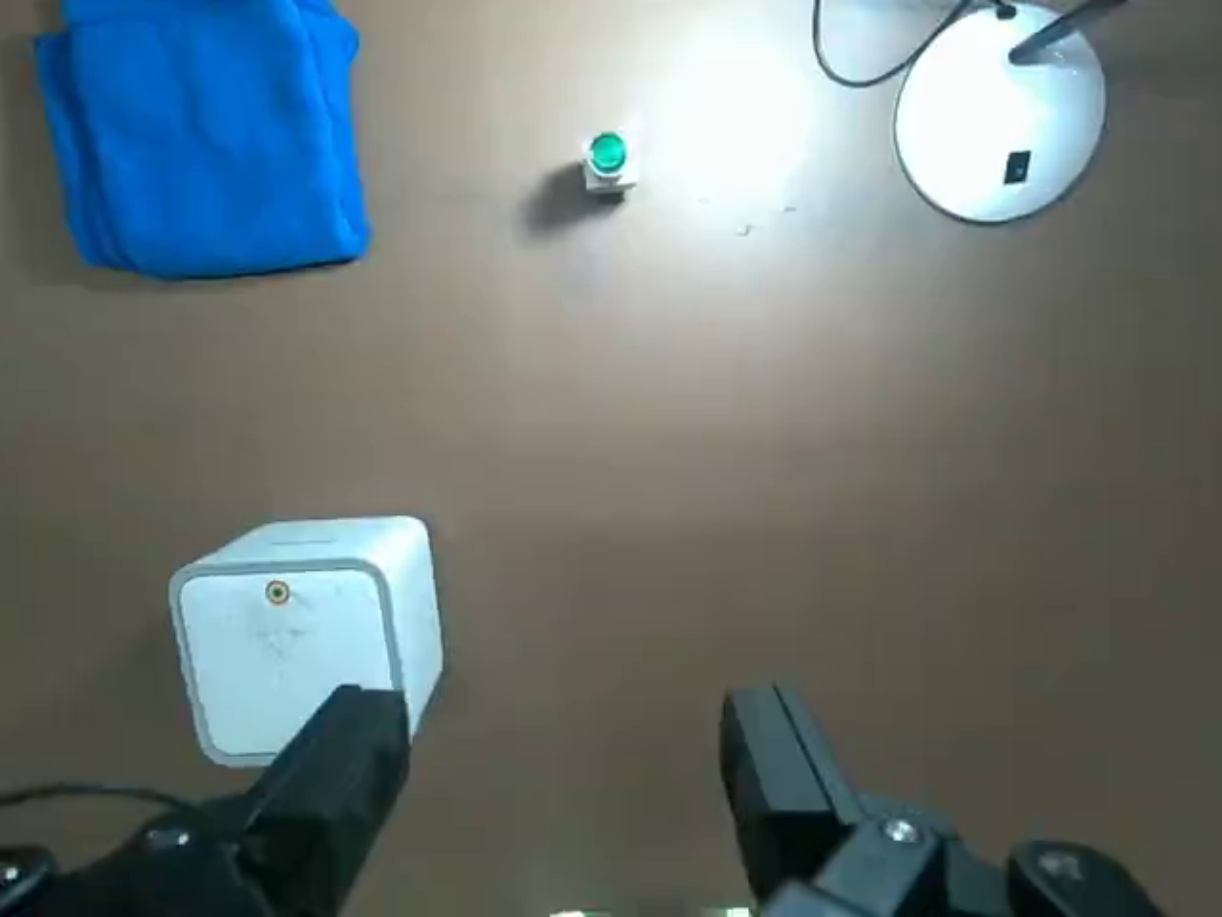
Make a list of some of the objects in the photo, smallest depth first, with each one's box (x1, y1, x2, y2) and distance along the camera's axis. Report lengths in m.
- white box: [170, 518, 443, 766]; 0.485 m
- white box: [580, 130, 642, 197]; 0.488 m
- white desk lamp: [895, 0, 1128, 224]; 0.500 m
- blue folded cloth: [36, 0, 370, 279]; 0.502 m

